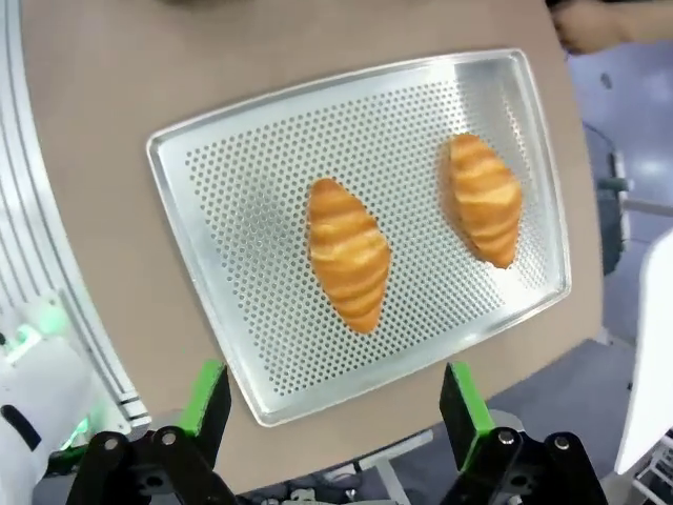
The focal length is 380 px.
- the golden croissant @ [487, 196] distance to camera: 33.2 cm
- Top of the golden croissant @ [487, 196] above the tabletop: 5.4 cm
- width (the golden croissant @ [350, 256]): 6.7 cm
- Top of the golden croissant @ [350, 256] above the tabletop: 5.1 cm
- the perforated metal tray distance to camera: 32.6 cm
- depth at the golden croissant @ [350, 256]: 31.3 cm
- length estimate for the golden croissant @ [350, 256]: 12.8 cm
